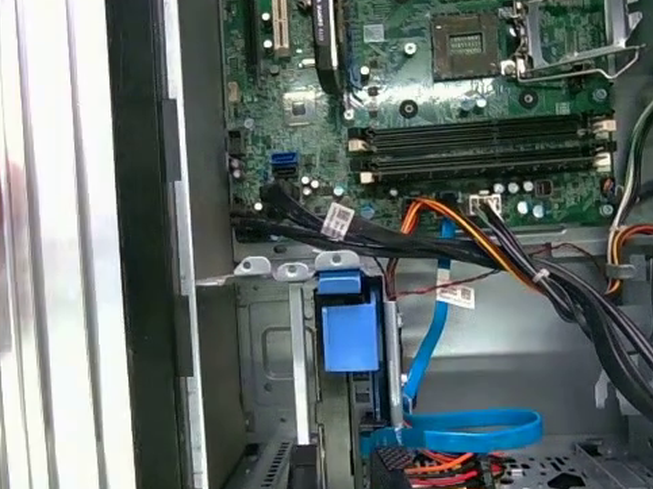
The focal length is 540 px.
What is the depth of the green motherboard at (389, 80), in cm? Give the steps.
Physical size ≈ 24.4 cm
Edge pixels: (226, 80), (607, 80)
Size in the image = 607 - 226 = 381 px
Distance from the camera = focal length * physical size / size in the image = 540 * 24.4 / 381 = 34.6 cm
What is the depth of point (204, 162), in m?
0.304
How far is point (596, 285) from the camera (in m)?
0.343
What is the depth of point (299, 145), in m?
0.355
